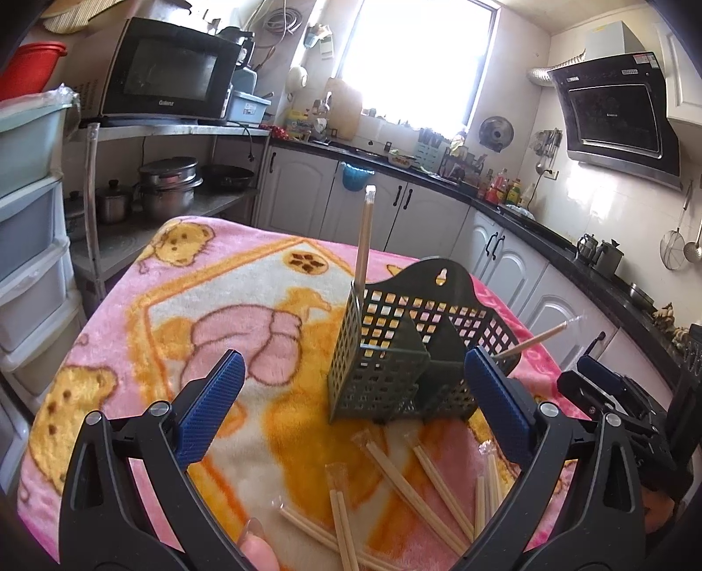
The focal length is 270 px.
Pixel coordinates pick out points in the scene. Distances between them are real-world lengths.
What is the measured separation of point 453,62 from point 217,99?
79.89 inches

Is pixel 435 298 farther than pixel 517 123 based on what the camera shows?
No

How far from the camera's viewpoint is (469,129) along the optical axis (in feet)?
5.68

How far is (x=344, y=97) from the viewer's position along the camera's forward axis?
1.69m

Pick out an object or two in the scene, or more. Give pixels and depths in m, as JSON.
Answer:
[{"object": "dark green perforated utensil basket", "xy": [404, 352], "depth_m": 0.205}, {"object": "pink cartoon blanket", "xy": [184, 299], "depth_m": 0.327}]

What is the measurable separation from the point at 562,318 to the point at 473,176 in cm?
149.7

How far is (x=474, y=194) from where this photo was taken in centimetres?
167.3

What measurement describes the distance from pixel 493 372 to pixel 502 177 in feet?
6.32

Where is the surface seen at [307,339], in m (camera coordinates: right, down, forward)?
(-0.054, 0.076, 0.339)

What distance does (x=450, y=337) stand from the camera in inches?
10.30

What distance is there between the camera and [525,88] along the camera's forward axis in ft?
4.86

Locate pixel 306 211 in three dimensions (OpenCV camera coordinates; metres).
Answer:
(-0.260, -0.412, 1.577)

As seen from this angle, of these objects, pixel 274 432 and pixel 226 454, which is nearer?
pixel 226 454

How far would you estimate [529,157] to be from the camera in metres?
1.65

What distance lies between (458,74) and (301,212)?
68.76 inches

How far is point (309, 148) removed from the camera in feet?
4.61

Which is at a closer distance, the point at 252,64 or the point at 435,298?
the point at 435,298

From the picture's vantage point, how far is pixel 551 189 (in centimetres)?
140.3
